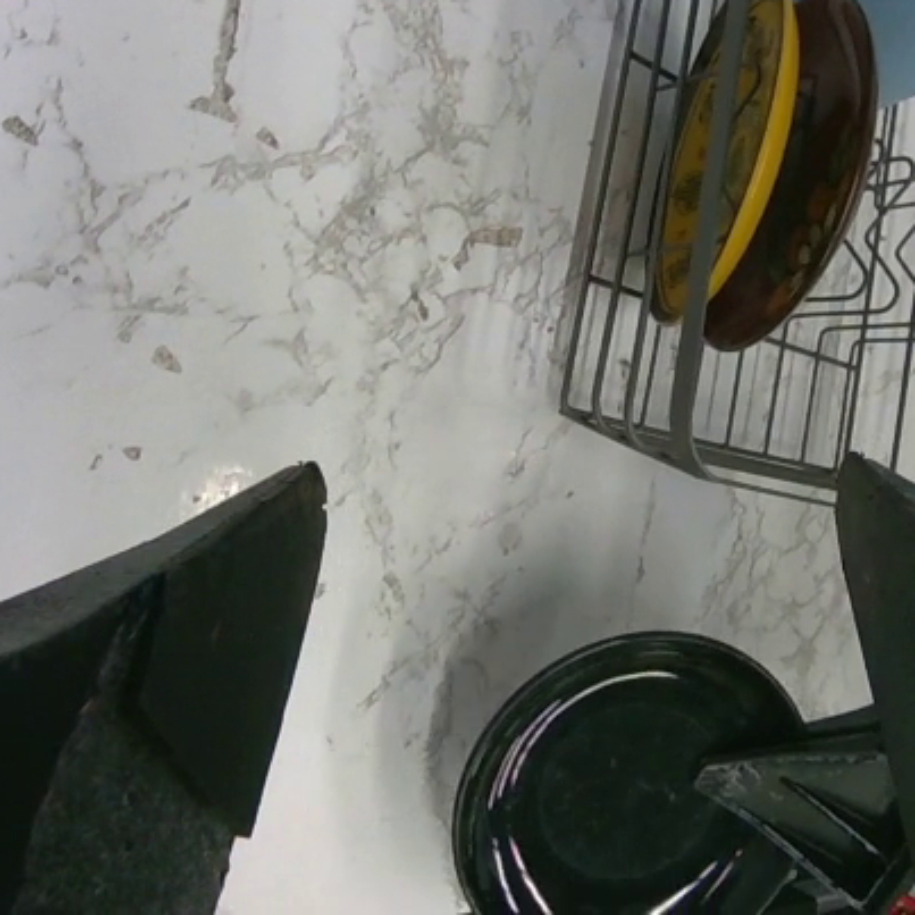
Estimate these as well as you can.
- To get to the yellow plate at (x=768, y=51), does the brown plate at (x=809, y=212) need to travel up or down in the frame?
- Up.
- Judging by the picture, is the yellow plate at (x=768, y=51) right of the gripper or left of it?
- Right.
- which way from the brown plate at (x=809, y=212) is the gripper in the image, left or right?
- Left.
